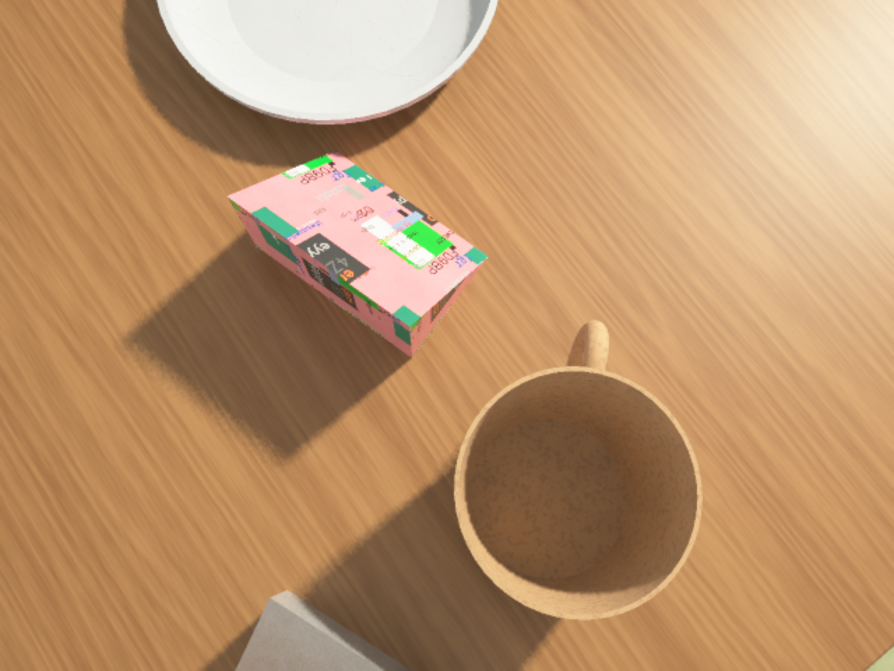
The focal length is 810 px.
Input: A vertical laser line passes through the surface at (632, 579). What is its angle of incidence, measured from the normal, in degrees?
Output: 84°.
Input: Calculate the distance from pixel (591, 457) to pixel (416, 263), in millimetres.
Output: 123mm.
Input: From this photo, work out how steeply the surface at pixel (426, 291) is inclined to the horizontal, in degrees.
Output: 44°.
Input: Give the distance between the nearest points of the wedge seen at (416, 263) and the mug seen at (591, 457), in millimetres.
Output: 47mm.
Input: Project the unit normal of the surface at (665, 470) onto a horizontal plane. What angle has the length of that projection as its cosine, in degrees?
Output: 6°.
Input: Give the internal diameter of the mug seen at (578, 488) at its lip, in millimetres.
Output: 89mm.
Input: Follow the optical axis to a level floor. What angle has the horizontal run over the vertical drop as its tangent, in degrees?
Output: 14°.
